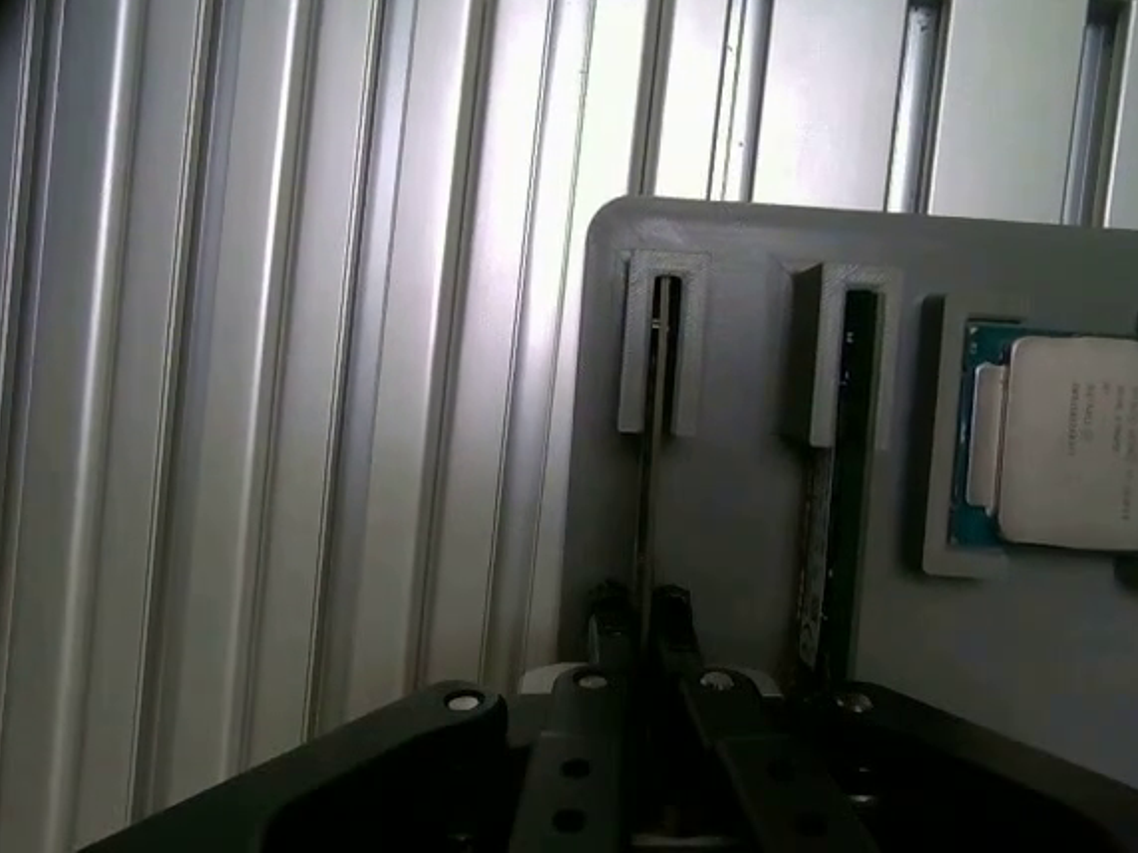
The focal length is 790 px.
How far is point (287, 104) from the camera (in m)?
0.18
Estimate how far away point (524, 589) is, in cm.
18.0
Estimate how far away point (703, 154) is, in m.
0.18
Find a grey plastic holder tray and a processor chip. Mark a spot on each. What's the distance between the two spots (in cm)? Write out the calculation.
Grey plastic holder tray: pixel (1071, 653), depth ≈ 16.9 cm
Processor chip: pixel (1101, 410), depth ≈ 15.5 cm
Offset across the image ≈ 5.4 cm
Depth offset = 16.9 − 15.5 = 1.4 cm
Total distance = √(offset across the image² + depth offset²) = √(5.4² + 1.4²) = 5.6 cm
